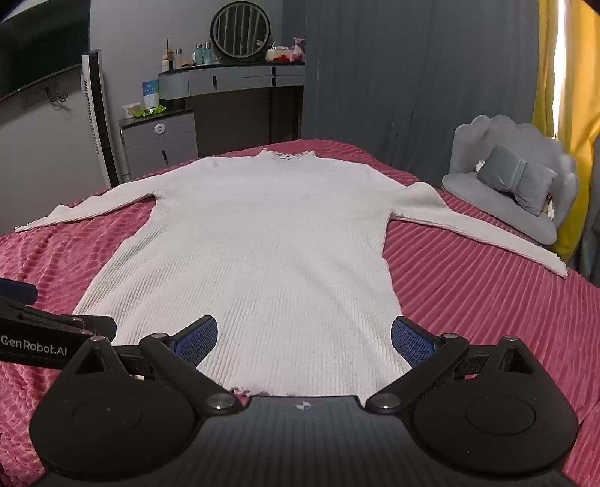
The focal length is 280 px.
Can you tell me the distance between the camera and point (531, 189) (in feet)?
2.290

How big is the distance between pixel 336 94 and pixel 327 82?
0.121 metres

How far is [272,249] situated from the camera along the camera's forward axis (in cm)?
38.4

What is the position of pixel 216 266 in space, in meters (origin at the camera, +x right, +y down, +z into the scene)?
(-0.113, 0.015, 0.351)

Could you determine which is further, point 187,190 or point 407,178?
point 407,178

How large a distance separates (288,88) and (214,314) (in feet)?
6.411

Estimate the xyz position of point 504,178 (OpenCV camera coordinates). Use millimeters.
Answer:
(704, -270, 782)

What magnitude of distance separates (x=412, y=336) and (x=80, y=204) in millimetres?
692

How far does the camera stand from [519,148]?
82.1 centimetres

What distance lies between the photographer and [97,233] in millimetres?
404

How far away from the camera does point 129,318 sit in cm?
27.9

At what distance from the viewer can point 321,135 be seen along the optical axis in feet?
5.569

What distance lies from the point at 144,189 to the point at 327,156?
44.5 centimetres

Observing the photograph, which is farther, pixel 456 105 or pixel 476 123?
pixel 456 105

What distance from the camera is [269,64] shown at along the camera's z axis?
1405mm

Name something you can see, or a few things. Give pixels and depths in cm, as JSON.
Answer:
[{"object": "bow cushion", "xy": [513, 183], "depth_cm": 75.5}, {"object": "small cabinet", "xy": [161, 142], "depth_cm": 127.5}]

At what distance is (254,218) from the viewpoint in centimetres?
44.2

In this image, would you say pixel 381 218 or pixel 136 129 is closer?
pixel 381 218
